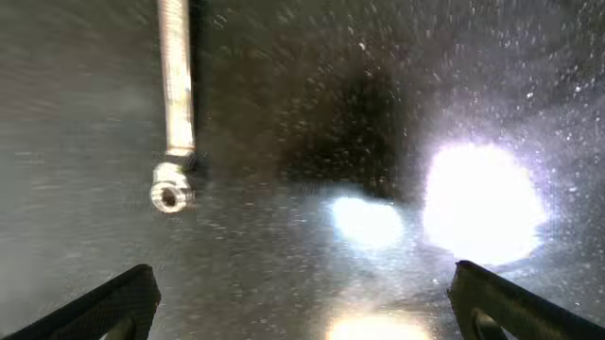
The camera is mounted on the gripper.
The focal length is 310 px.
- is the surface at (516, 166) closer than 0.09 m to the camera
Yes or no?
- No.
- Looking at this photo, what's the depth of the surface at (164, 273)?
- The surface at (164, 273) lies at roughly 0.193 m from the camera.
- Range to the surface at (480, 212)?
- The estimated depth of the surface at (480, 212) from the camera is 0.145 m.
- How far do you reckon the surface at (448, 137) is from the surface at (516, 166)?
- The surface at (448, 137) and the surface at (516, 166) are 0.032 m apart.
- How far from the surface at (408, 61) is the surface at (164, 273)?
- The surface at (164, 273) and the surface at (408, 61) are 0.185 m apart.
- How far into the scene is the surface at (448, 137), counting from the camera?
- Along the camera's viewing axis, the surface at (448, 137) is 0.141 m out.
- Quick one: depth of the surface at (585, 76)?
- The distance from the camera to the surface at (585, 76) is 0.125 m.
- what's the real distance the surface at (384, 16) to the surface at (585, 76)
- The vector from the surface at (384, 16) to the surface at (585, 76) has a length of 0.086 m.
